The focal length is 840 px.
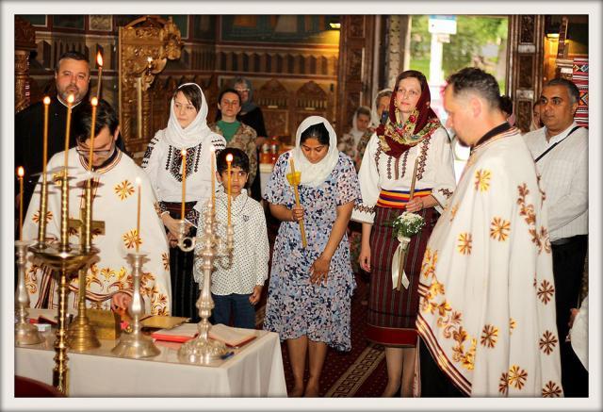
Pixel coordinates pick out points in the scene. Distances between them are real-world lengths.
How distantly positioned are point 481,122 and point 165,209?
2204 millimetres

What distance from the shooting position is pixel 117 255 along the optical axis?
3746 mm

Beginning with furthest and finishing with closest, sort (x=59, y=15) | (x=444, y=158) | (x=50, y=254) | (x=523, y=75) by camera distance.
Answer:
1. (x=523, y=75)
2. (x=59, y=15)
3. (x=444, y=158)
4. (x=50, y=254)

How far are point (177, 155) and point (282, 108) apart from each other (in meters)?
8.53

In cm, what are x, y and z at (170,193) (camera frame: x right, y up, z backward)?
(-76, 7, -486)

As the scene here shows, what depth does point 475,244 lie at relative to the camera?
10.2 feet

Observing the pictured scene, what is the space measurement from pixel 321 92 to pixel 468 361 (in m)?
10.3

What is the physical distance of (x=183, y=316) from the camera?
4.91 m

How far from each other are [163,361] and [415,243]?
1.85 m

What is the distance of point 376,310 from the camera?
4539mm

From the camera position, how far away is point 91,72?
8711mm

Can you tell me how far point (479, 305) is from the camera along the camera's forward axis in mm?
3139

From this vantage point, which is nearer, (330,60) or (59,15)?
(59,15)

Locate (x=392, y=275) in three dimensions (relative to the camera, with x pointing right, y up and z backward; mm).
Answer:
(482, -369, -4453)

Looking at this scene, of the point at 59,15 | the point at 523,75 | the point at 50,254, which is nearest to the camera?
the point at 50,254

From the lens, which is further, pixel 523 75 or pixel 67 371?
pixel 523 75

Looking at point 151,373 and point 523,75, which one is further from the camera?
point 523,75

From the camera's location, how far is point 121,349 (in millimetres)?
3027

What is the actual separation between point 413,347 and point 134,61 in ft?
18.4

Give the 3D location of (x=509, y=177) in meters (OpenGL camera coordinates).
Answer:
(0.77, 0.10, -3.11)

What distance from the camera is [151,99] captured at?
9766 mm

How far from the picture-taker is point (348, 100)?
12938mm

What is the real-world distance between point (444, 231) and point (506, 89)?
404 inches
